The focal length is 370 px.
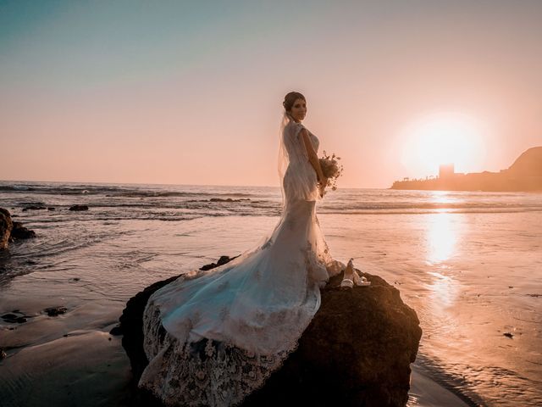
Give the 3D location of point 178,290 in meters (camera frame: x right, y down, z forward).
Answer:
(-1.16, 1.08, 4.62)

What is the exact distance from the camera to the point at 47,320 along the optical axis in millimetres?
6547

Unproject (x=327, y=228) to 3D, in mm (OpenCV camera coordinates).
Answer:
(3237, 1436, 21281)

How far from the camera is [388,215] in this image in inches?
1232

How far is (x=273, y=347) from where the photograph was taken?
3.60 m

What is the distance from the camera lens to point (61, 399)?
4.23 metres

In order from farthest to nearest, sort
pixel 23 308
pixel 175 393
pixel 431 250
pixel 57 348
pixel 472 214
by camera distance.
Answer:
pixel 472 214
pixel 431 250
pixel 23 308
pixel 57 348
pixel 175 393

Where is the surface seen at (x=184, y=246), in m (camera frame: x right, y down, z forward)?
(-3.39, 1.67, 14.44)

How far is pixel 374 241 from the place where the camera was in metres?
16.4

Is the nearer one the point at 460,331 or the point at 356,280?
the point at 356,280

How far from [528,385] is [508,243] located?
1250 cm

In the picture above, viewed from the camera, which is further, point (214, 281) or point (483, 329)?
point (483, 329)

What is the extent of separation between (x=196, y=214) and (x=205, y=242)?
15.9 m

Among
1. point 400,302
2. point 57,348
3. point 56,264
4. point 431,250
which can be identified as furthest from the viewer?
point 431,250

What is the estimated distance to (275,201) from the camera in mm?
57500

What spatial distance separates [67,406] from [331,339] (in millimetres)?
3025

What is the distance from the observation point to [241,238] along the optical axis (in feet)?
54.6

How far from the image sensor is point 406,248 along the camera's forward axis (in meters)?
14.5

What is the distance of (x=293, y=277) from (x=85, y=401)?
275 cm

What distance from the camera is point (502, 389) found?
4.52 meters

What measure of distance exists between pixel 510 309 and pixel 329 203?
41.6 metres

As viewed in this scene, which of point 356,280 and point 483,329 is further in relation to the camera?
point 483,329

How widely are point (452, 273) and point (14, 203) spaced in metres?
42.5
